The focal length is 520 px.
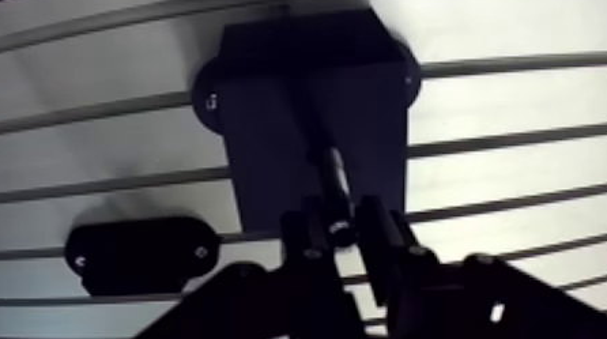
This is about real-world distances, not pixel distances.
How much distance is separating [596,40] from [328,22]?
0.163 meters

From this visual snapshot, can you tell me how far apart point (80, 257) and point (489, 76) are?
273 mm

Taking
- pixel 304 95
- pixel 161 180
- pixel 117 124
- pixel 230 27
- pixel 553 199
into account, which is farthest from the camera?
pixel 553 199

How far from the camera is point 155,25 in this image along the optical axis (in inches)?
9.65

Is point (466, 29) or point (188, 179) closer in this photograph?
point (466, 29)

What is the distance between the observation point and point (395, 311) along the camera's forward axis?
0.457ft

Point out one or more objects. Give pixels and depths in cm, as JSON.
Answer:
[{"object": "black block", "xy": [268, 82], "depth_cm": 19.3}, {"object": "slotted table", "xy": [560, 12], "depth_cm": 25.5}]

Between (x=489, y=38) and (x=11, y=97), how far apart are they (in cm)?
26.4

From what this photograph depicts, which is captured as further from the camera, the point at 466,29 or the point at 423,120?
the point at 423,120

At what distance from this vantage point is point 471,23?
0.840ft

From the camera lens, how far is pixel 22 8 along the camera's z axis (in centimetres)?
23.1

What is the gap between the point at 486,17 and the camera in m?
0.255

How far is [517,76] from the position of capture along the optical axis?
27.6 centimetres

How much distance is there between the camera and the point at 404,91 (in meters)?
0.200

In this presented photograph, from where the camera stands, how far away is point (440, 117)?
288mm

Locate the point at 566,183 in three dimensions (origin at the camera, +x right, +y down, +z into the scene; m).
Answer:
(0.179, 0.009, 0.321)

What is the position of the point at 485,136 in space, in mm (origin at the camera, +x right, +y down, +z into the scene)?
(108, -19, 297)

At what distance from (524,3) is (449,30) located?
4.6 cm
